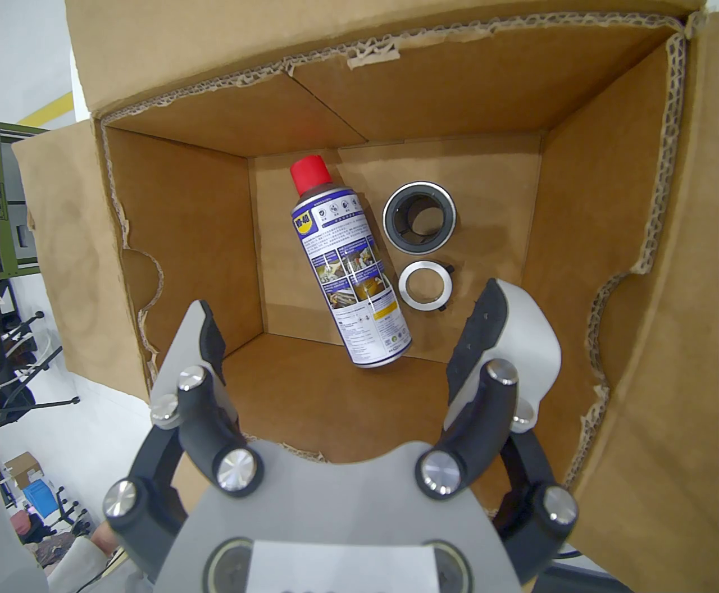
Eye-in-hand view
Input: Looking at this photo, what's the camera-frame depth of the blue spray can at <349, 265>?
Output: Approximately 22.8 centimeters.
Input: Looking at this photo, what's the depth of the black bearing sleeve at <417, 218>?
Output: Approximately 25.5 centimeters.
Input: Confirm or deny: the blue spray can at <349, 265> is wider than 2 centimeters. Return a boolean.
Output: True
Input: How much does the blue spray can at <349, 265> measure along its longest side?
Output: Approximately 19.6 centimeters.
